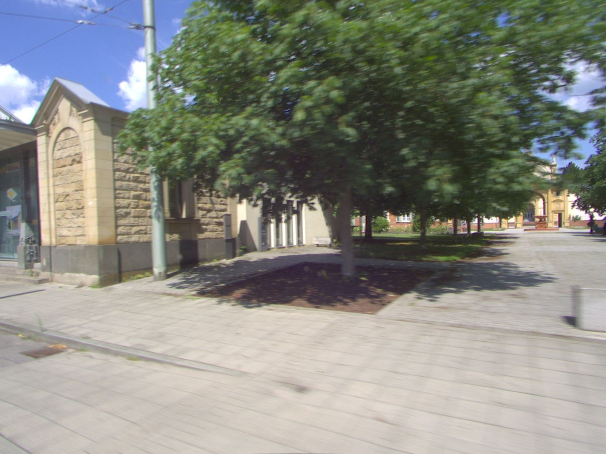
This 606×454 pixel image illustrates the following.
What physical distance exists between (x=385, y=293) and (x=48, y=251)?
947 centimetres

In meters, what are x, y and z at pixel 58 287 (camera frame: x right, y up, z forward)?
(-6.49, -1.55, 9.68)

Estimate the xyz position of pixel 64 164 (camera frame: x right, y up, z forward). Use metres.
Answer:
(-6.61, 1.68, 10.18)

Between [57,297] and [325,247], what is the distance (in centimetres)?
1309

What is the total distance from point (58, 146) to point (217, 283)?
6.08m

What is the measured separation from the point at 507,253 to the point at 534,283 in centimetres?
881

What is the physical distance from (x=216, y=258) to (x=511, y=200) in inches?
371

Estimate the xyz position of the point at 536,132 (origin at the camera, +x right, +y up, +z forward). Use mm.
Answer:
(3708, 1440, 6027)

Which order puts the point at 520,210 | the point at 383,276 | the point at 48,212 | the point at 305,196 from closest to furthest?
the point at 520,210 < the point at 305,196 < the point at 383,276 < the point at 48,212

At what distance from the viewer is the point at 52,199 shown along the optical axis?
1051cm

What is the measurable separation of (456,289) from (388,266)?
400 centimetres

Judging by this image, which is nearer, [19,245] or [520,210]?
[520,210]

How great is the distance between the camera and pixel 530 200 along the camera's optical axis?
656cm

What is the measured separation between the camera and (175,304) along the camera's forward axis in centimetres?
722

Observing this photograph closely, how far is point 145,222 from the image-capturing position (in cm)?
1060

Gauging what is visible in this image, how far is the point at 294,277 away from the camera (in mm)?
10017

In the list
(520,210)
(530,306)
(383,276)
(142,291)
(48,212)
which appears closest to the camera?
(530,306)

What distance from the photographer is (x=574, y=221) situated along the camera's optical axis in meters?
66.4

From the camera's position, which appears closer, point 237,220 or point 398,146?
point 398,146

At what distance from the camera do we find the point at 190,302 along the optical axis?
23.9 feet

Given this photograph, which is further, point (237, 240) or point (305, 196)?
point (237, 240)

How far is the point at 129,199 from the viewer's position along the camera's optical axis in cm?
1018

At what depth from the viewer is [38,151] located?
10676 mm
